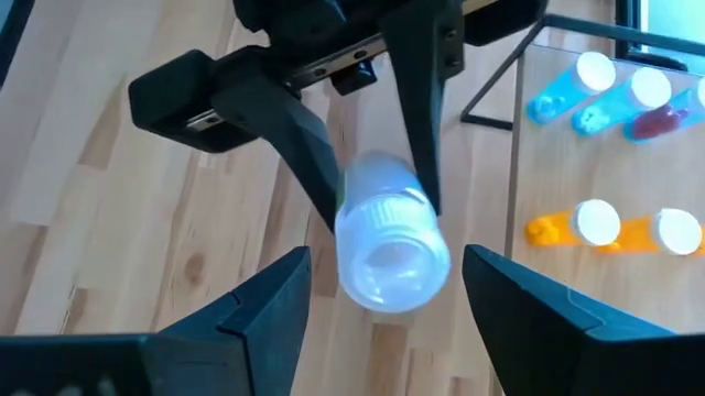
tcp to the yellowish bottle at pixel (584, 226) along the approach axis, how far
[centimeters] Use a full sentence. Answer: The along-axis distance from the fingertips to the yellowish bottle at pixel (584, 226) works out to 8.8 centimeters.
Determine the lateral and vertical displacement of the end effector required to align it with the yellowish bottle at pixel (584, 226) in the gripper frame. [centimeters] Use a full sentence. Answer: The in-plane displacement from the gripper axis to the yellowish bottle at pixel (584, 226) amounts to 11.8 centimeters to the right and 3.0 centimeters down.
